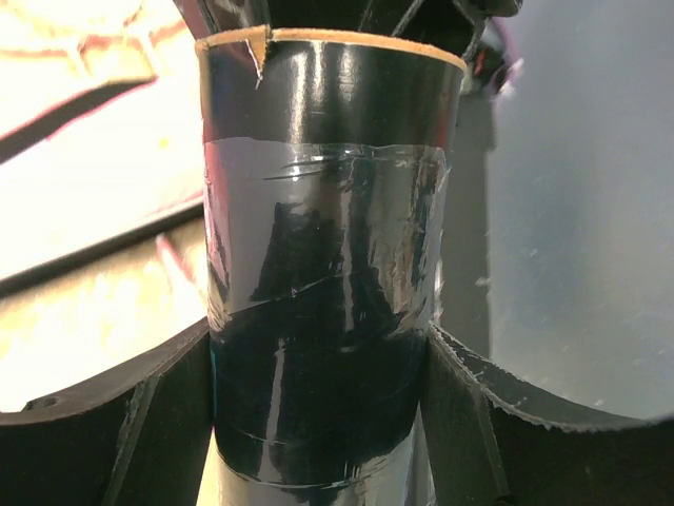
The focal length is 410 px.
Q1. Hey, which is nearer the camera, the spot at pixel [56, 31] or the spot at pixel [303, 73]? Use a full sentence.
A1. For the spot at pixel [56, 31] versus the spot at pixel [303, 73], closer to the camera is the spot at pixel [303, 73].

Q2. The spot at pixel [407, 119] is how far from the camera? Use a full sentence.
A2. The scene depth at the spot at pixel [407, 119] is 3 in.

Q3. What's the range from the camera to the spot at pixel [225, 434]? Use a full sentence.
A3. The estimated depth of the spot at pixel [225, 434] from the camera is 4 in.

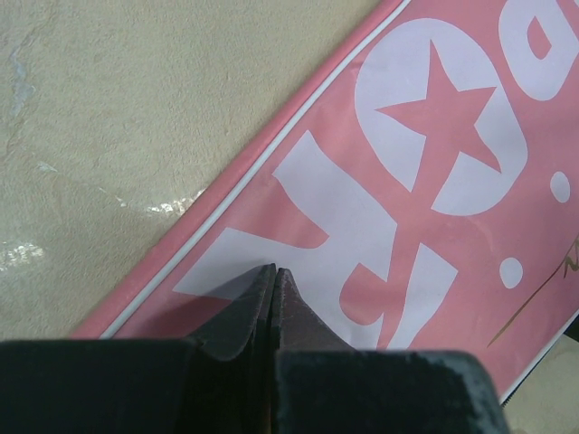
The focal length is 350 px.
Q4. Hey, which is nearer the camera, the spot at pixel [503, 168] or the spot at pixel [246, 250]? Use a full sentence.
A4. For the spot at pixel [503, 168] versus the spot at pixel [246, 250], closer to the camera is the spot at pixel [246, 250].

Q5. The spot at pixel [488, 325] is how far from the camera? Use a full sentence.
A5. The scene depth at the spot at pixel [488, 325] is 7 in.

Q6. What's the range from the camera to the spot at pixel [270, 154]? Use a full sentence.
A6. The estimated depth of the spot at pixel [270, 154] from the camera is 6 in.

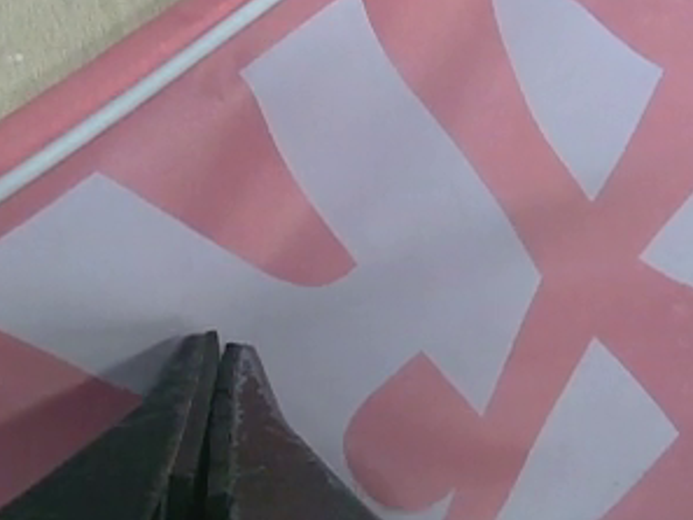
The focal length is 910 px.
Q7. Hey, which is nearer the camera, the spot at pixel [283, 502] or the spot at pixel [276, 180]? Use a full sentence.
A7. For the spot at pixel [283, 502] versus the spot at pixel [276, 180], closer to the camera is the spot at pixel [283, 502].

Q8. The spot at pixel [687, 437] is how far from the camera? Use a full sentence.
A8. The scene depth at the spot at pixel [687, 437] is 8 in.

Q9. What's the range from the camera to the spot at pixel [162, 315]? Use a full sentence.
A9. The estimated depth of the spot at pixel [162, 315] from the camera is 6 in.

